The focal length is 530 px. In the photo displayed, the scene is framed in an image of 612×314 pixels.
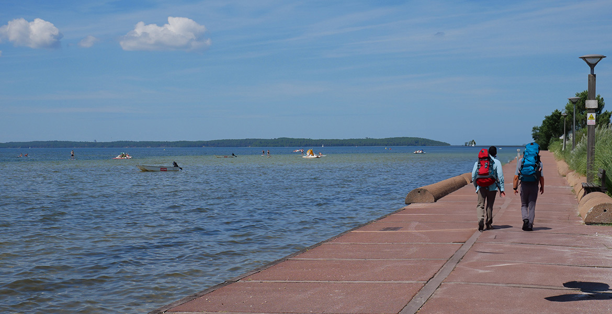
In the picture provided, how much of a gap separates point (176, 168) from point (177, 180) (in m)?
14.8

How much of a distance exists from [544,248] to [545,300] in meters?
3.31

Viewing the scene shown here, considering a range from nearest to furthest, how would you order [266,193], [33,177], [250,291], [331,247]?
1. [250,291]
2. [331,247]
3. [266,193]
4. [33,177]

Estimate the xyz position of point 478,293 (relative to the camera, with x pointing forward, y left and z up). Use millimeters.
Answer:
(6059, -1962, -1551)

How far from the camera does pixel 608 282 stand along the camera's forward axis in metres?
6.46

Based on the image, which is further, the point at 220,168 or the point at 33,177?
the point at 220,168

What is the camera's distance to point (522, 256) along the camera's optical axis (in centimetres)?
817

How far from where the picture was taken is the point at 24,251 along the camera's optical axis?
12.2 meters

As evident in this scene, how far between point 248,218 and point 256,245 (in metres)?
4.99

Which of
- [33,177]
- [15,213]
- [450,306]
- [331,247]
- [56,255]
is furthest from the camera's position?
[33,177]

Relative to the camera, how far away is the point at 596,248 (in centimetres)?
871

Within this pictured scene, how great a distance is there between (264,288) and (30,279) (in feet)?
17.0

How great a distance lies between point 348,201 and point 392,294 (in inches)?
622

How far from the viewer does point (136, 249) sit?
12.2 meters

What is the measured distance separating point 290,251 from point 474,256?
4.38m

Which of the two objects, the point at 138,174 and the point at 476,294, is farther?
the point at 138,174

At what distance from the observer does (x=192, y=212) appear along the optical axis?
19.6 meters

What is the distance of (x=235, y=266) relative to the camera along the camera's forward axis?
10.3m

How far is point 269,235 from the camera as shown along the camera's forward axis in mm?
13727

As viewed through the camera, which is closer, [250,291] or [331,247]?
[250,291]

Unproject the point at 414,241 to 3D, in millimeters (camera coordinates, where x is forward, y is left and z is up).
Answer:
(10031, -2045, -1592)

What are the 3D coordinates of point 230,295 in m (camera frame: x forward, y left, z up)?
(6.48, 0.91, -1.69)

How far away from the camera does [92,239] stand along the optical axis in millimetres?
13836
